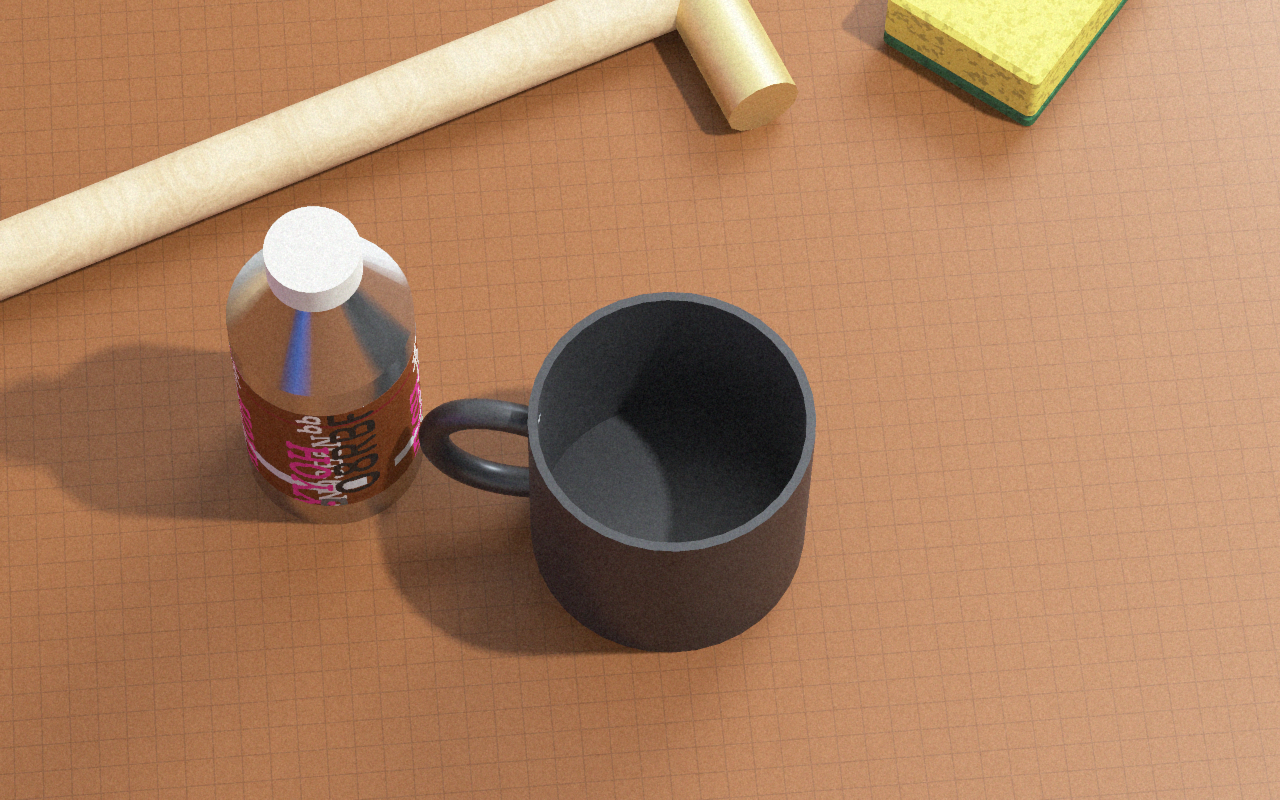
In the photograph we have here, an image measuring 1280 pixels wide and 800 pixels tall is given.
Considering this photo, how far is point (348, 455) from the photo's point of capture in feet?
4.525

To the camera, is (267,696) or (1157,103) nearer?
(267,696)

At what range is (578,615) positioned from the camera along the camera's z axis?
1.406m

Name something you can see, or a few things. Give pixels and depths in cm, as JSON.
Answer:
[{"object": "bottle", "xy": [326, 369], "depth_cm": 133.4}]

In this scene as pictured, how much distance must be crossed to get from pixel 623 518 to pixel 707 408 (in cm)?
4.9

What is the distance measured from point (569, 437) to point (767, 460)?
2.63 inches

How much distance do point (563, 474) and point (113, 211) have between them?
6.97 inches

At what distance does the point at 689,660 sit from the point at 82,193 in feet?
0.858

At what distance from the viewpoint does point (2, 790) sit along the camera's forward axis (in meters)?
1.382

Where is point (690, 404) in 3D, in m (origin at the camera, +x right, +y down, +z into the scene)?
(0.017, 0.002, 1.438)

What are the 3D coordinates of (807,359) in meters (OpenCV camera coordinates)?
(0.057, -0.014, 1.454)

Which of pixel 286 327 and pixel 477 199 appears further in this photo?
pixel 477 199

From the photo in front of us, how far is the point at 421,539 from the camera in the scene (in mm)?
1423

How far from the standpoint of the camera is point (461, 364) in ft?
4.763

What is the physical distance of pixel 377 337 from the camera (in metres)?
1.337

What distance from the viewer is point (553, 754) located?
4.559 feet

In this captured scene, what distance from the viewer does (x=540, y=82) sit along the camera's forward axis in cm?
149.0

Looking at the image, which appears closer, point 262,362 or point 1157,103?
point 262,362
